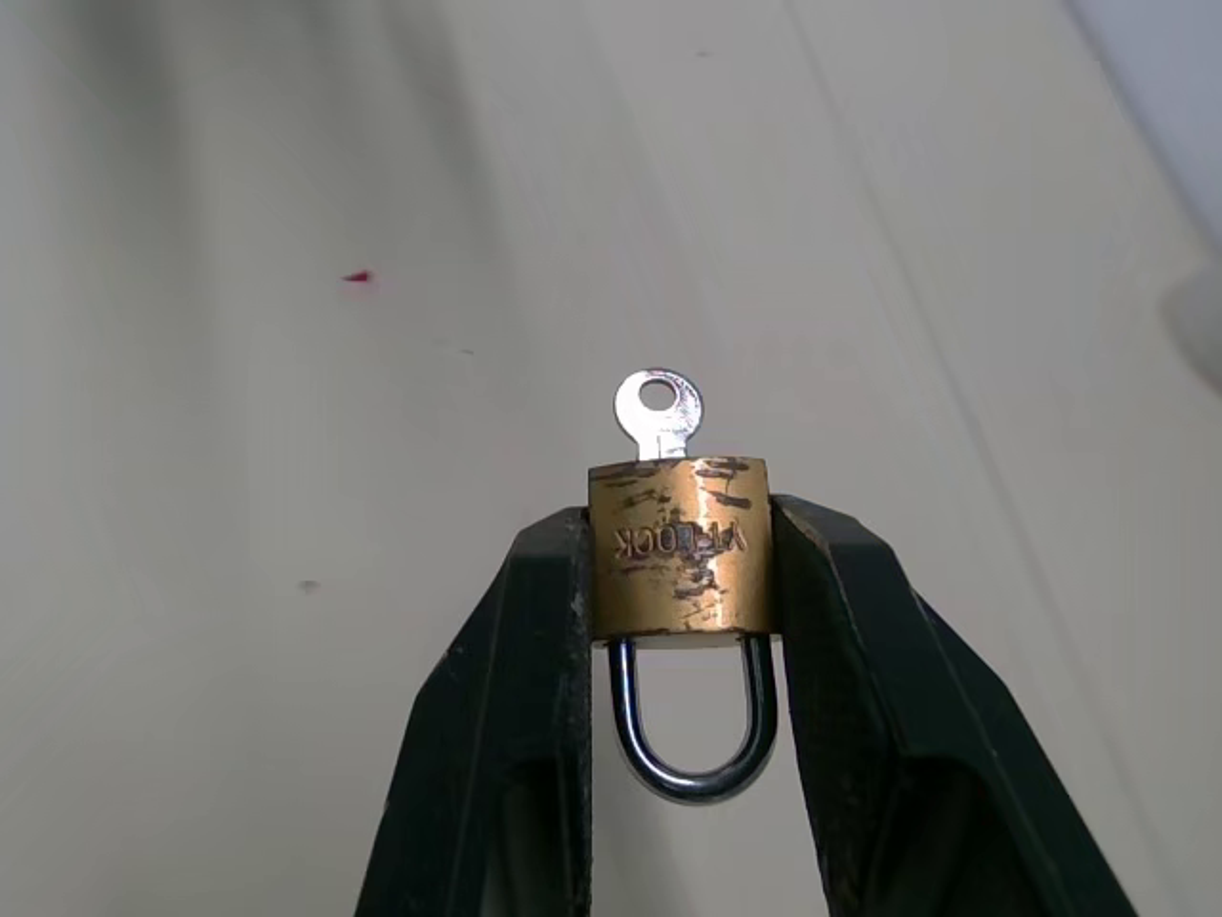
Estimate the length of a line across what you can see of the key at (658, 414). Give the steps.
Real span ≈ 1.2 cm
Edges: (615, 414), (701, 414)
Span in the image = 701 - 615 = 86 px
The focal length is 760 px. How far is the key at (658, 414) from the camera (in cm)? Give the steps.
Depth = focal length × real span / span in the image = 760 × 1.2 / 86 = 10.6 cm
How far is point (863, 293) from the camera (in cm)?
27.5
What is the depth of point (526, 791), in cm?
6.1
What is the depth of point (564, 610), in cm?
7.1
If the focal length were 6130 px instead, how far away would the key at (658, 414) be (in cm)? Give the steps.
Depth = focal length × real span / span in the image = 6130 × 1.2 / 86 = 85.5 cm
